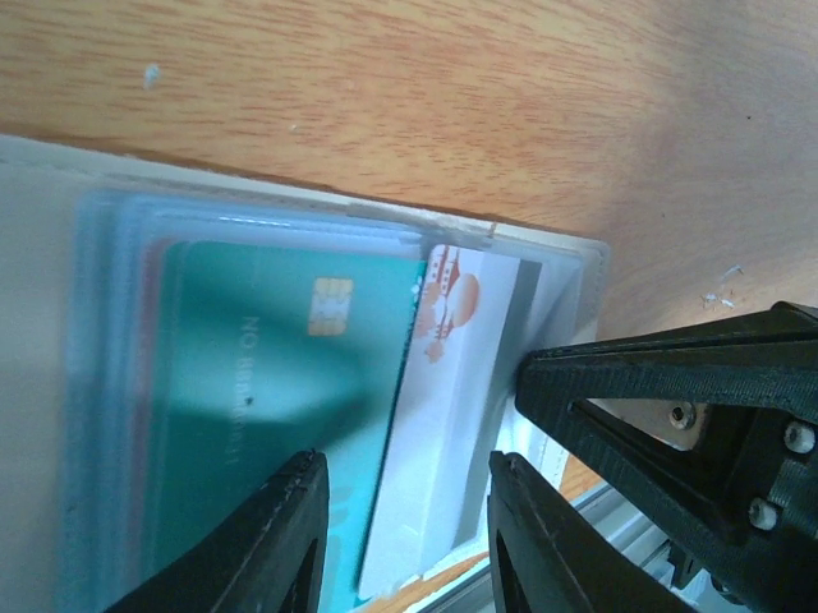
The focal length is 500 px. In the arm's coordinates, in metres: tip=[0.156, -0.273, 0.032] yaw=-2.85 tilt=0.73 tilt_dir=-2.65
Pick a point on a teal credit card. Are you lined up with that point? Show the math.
Teal credit card: at (279, 351)
Going straight down, the gripper lands at: (336, 425)
Gap right in the image ≈ -0.012 m
Gap up in the image ≈ 0.021 m
Image right, in the arm's axes = (cos(yaw), sin(yaw)) = (cos(-2.85), sin(-2.85)) = (-0.958, -0.287)
Image up, in the arm's axes = (-sin(yaw), cos(yaw)) = (0.287, -0.958)
Move = gap right * image right + gap up * image up = -0.012 * (-0.958, -0.287) + 0.021 * (0.287, -0.958) = (0.018, -0.017) m
Goal = tip + move = (0.156, -0.273) + (0.018, -0.017) = (0.174, -0.290) m
Distance to move = sqrt(0.018^2 + (-0.017)^2) = 0.025 m
Lined up (within 0.02 m)? 0.025 >= 0.02, so no
